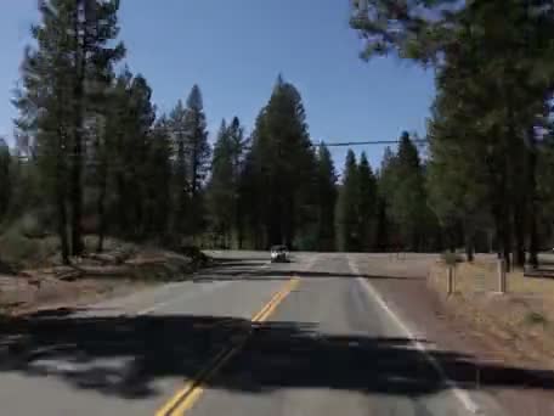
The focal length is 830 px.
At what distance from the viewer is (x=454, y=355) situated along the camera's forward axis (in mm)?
13603

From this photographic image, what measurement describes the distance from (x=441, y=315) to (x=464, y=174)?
2388cm

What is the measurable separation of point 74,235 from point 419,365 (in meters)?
36.6

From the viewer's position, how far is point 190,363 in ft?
40.9

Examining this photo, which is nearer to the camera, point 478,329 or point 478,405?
point 478,405

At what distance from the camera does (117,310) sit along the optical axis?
933 inches

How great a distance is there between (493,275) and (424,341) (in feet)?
74.1

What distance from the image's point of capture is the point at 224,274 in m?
48.1

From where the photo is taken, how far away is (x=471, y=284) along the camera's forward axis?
107 ft

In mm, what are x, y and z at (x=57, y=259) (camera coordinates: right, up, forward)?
(-11880, -2799, 45197)

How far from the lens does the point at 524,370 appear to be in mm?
11983

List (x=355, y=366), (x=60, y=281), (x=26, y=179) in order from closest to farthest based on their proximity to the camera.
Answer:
(x=355, y=366), (x=60, y=281), (x=26, y=179)

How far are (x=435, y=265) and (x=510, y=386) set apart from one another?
44489mm

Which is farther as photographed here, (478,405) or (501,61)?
(501,61)

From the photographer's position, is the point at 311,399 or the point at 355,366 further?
the point at 355,366

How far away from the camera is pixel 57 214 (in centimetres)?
4551

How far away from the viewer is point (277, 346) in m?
14.7

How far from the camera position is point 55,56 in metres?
42.5

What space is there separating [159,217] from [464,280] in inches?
1584

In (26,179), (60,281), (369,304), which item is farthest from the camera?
(26,179)

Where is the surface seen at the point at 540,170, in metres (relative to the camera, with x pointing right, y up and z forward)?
(9.77, 1.38, 30.69)

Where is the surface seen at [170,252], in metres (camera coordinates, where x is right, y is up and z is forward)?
(-8.09, -3.38, 63.39)

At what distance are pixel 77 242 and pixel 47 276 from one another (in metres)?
9.22
